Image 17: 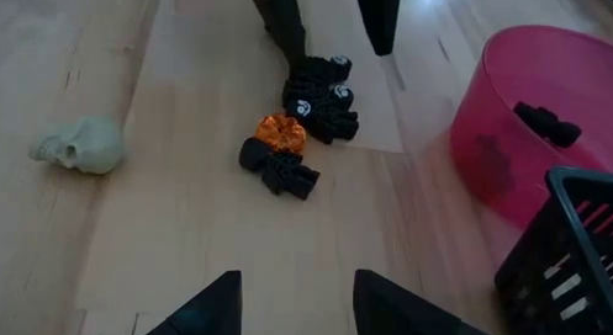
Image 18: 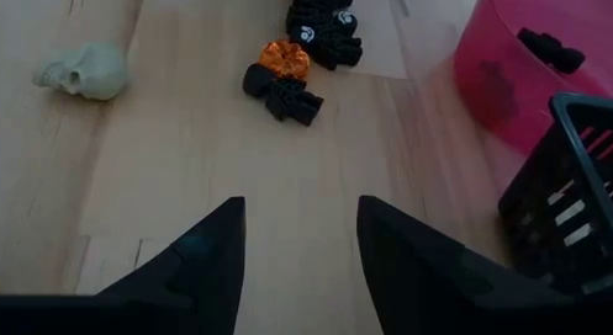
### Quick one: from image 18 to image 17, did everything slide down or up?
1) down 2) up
1)

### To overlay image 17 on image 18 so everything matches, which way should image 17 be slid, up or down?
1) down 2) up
2)

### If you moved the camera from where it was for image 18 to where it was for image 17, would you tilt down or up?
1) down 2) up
2)

